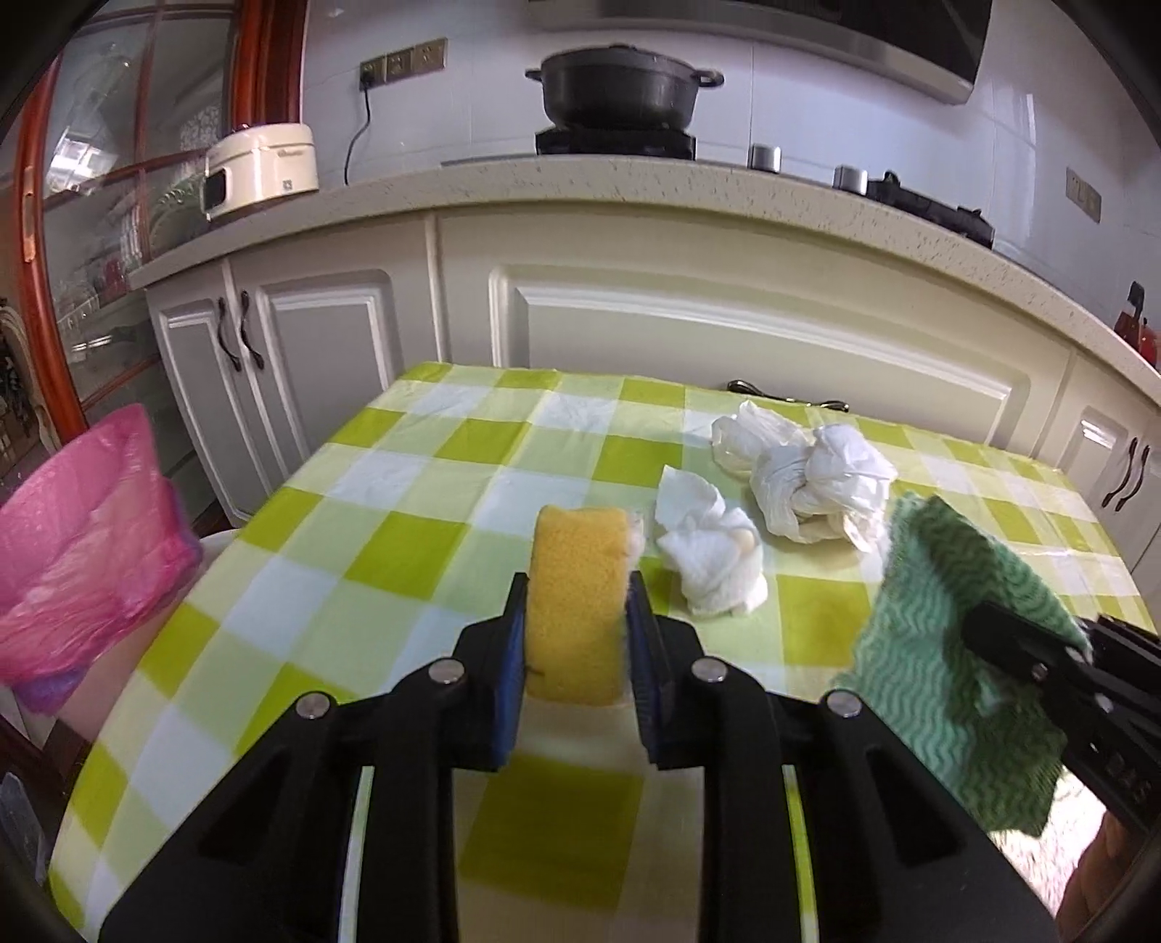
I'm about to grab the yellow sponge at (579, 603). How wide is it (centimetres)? about 2.4 cm
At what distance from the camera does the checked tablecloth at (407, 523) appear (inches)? about 9.7 in
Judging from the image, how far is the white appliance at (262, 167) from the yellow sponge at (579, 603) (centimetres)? about 102.7 cm
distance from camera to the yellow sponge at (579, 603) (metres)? about 0.102 m
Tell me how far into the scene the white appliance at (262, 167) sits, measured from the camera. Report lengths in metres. about 0.565 m
